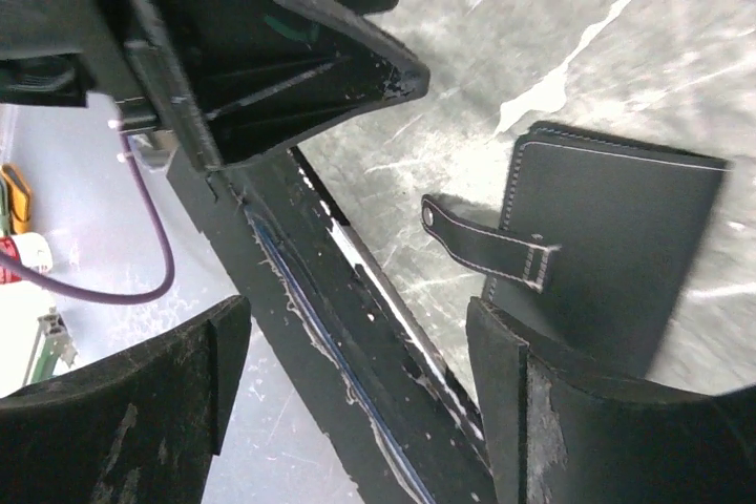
**Question:** How far away from the fingertips is the card holder located at column 610, row 196, in centimetres? No need to be exact. Digits only.
**Answer:** 11

